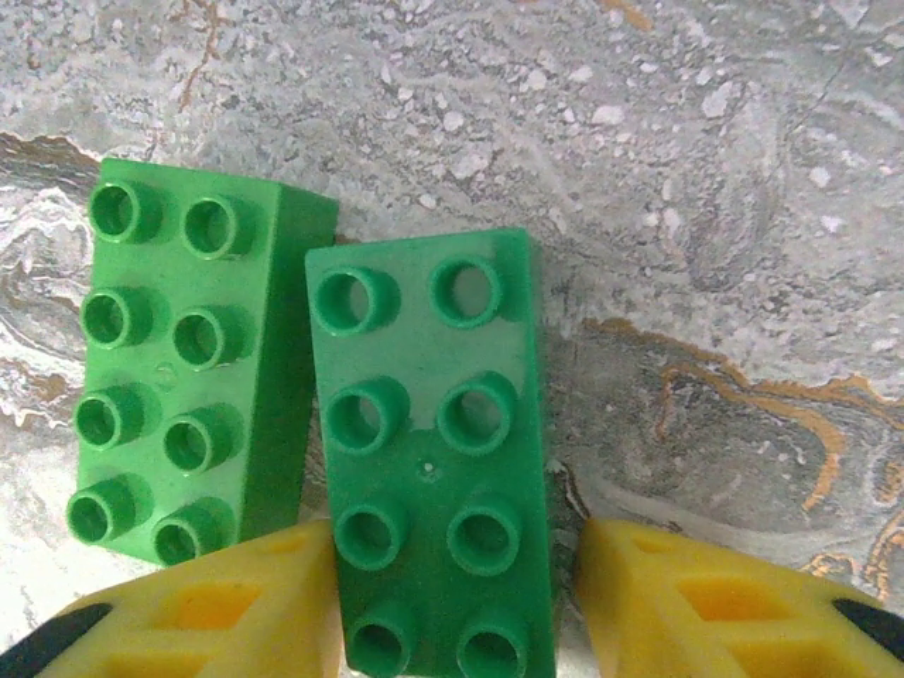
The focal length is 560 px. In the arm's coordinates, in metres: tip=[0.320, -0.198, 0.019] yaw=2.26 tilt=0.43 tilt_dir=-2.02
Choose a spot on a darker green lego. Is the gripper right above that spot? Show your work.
Darker green lego: at (424, 452)
Going straight down, the gripper lands at: (466, 548)
Error right in the picture ≈ -0.003 m
Error up in the picture ≈ 0.020 m
Picture right, in the arm's axes = (cos(yaw), sin(yaw)) = (cos(2.26), sin(2.26)) = (-0.636, 0.772)
Picture up, in the arm's axes = (-sin(yaw), cos(yaw)) = (-0.772, -0.636)
Move = error right × picture right + error up × picture up = -0.003 × (-0.636, 0.772) + 0.020 × (-0.772, -0.636) = (-0.014, -0.015) m
New position = tip + move = (0.320, -0.198) + (-0.014, -0.015) = (0.306, -0.213) m
Length of the move = √((-0.014)² + (-0.015)²) = 0.021 m
Lined up (within 0.02 m)? 0.021 ≥ 0.02, so no
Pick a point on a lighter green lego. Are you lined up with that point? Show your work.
Lighter green lego: at (184, 360)
Going straight down, the gripper lands at: (466, 548)
Error right in the picture ≈ -0.038 m
Error up in the picture ≈ 0.033 m
Picture right, in the arm's axes = (cos(yaw), sin(yaw)) = (cos(2.26), sin(2.26)) = (-0.636, 0.772)
Picture up, in the arm's axes = (-sin(yaw), cos(yaw)) = (-0.772, -0.636)
Move = error right × picture right + error up × picture up = -0.038 × (-0.636, 0.772) + 0.033 × (-0.772, -0.636) = (-0.001, -0.050) m
New position = tip + move = (0.320, -0.198) + (-0.001, -0.050) = (0.319, -0.248) m
Length of the move = √((-0.001)² + (-0.050)²) = 0.050 m
Lined up (within 0.02 m)? 0.050 ≥ 0.02, so no
